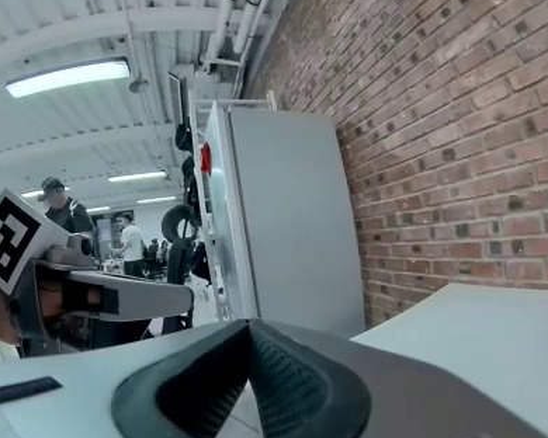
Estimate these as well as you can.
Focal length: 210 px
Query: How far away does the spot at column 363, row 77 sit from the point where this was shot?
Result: About 804 mm from the camera.
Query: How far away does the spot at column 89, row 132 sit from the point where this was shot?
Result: About 2459 mm from the camera.
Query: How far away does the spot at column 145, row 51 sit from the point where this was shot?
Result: About 1533 mm from the camera.
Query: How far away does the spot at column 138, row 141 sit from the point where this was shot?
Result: About 3027 mm from the camera.
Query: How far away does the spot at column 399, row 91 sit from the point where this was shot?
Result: About 674 mm from the camera.
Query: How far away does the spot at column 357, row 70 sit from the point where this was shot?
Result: About 820 mm from the camera.
